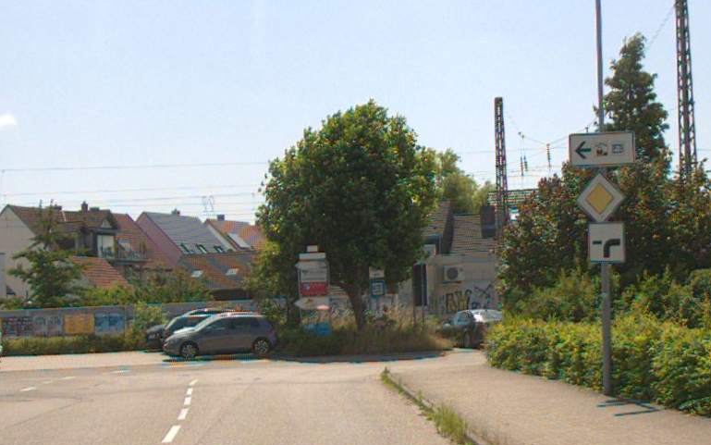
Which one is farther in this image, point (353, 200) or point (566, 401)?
point (353, 200)

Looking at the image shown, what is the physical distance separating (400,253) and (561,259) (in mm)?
18298

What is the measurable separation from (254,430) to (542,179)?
782 inches

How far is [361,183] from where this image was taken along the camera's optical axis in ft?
180

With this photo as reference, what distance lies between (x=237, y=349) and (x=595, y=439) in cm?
3896

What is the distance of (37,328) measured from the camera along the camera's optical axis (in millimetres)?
62228

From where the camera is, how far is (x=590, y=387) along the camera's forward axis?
2451cm

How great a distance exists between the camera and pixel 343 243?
2220 inches

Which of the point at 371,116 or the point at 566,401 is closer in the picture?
the point at 566,401

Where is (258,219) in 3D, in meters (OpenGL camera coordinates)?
(-3.77, 0.09, -58.13)

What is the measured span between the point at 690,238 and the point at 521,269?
14.1 feet

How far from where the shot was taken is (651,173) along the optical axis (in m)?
36.7

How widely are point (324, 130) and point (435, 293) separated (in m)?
10.5

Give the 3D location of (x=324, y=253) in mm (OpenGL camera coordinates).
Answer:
(-1143, -1129, -55907)

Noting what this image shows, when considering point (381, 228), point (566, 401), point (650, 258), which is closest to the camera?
point (566, 401)

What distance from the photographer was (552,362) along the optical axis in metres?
29.4

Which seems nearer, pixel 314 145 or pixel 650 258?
pixel 650 258

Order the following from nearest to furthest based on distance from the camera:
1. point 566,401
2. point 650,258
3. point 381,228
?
point 566,401
point 650,258
point 381,228

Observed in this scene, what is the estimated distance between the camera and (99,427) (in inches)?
920

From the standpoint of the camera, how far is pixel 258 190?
58.2 metres

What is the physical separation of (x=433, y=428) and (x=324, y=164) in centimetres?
3640

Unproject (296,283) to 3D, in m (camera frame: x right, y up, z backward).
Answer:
(-2.30, -2.24, -57.49)

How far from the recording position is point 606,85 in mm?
42931
